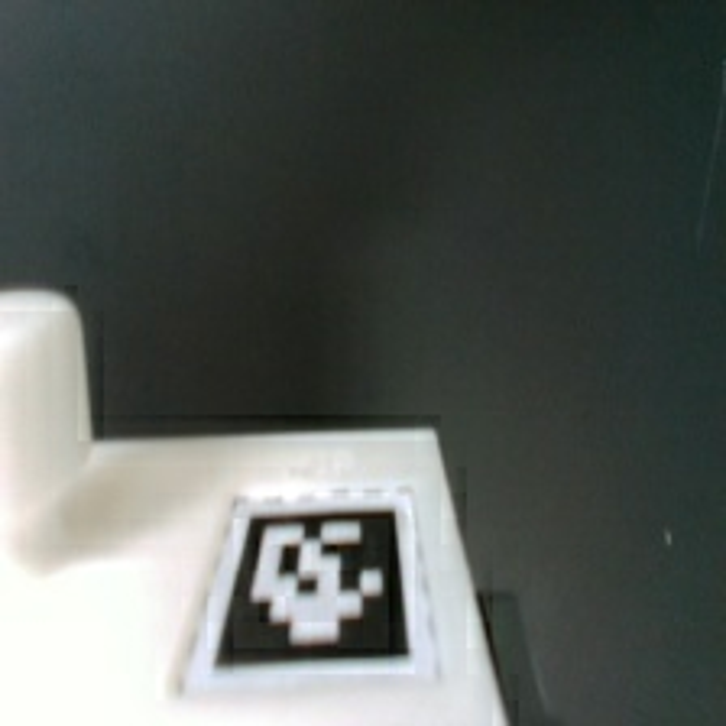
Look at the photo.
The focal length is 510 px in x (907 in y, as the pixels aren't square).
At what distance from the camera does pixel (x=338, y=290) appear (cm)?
12.7
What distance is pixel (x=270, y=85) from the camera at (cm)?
11.9
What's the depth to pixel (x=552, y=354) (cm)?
13.4
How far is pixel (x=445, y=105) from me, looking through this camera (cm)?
12.2
